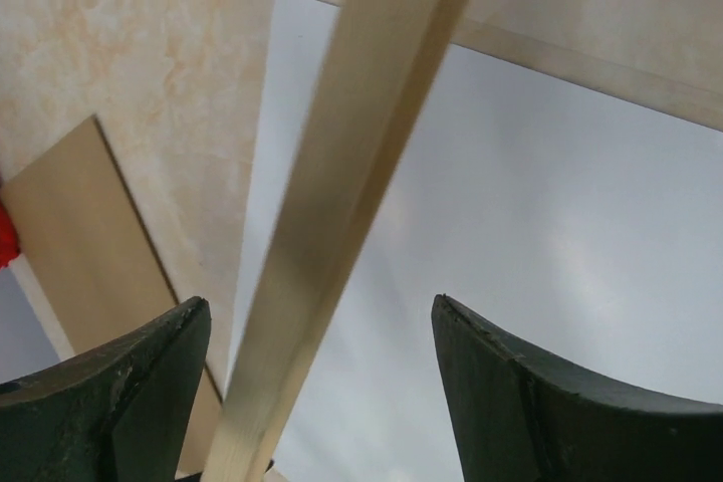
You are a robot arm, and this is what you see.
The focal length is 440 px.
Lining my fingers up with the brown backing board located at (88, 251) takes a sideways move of 26 cm to the left.
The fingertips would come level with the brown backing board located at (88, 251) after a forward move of 21 cm.
